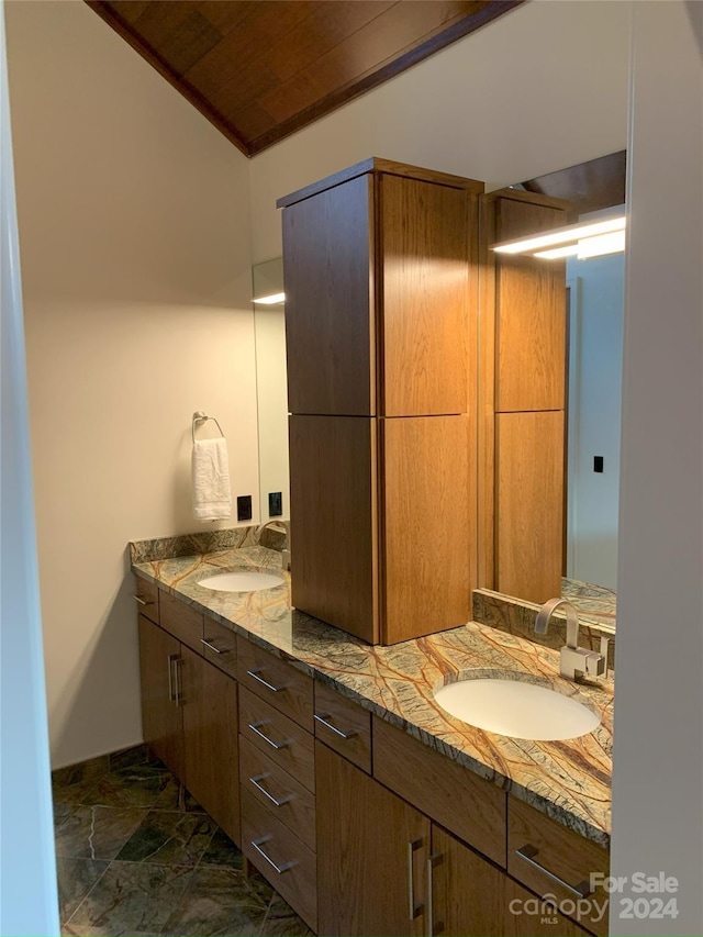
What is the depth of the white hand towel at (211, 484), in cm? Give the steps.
Opposite edges: (210, 438), (213, 521)
Physical span ≈ 36.1 cm
Span in pixels = √((213 − 210)² + (521 − 438)²) = 83 px
Focal length ≈ 680 px
Depth = focal length × physical span ÷ span in pixels = 680 × 36.1 ÷ 83 = 295.8 cm
